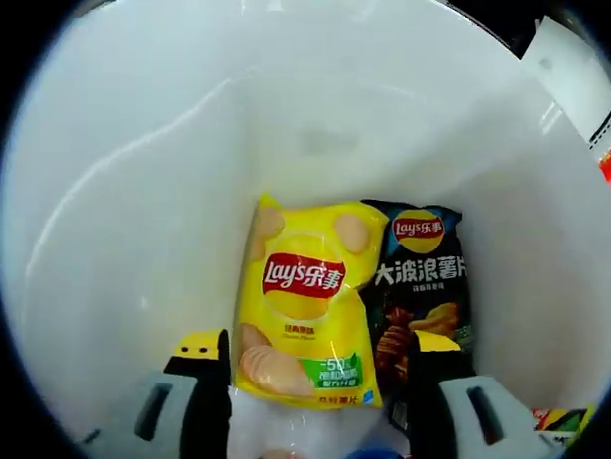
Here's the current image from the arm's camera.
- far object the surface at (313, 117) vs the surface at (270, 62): the surface at (313, 117)
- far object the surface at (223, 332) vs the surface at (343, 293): the surface at (343, 293)
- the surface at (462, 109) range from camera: 105 mm
